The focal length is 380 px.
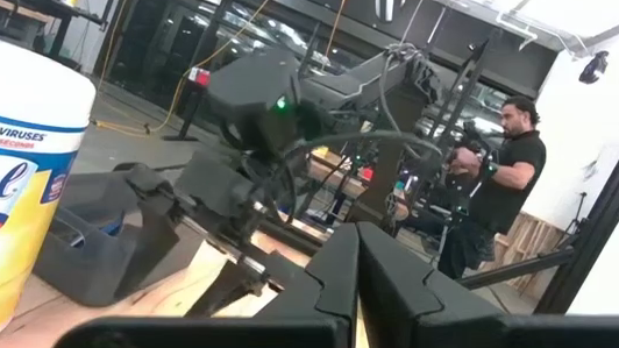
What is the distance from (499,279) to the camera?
648mm

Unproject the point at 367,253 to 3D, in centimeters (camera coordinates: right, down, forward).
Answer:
(1.3, 1.8, 8.6)

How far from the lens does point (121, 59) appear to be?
4.61 metres

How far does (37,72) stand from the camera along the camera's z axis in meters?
0.25

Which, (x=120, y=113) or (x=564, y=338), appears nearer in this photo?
(x=564, y=338)

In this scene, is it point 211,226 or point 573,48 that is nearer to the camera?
point 211,226

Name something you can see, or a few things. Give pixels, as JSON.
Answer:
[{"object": "person", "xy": [503, 187]}]

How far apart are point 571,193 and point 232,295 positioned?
4.14 m

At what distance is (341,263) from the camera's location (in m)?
0.08

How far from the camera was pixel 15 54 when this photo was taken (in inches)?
9.87

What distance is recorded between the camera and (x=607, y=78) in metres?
3.47

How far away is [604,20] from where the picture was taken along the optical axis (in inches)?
124.53

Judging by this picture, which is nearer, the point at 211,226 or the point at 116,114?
the point at 211,226

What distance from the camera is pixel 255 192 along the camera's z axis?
1.001ft

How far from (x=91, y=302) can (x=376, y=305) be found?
1.254ft

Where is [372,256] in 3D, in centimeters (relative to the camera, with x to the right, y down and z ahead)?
(1.4, 1.8, 8.3)

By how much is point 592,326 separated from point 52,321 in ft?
1.33

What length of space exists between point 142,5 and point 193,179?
506.8 cm
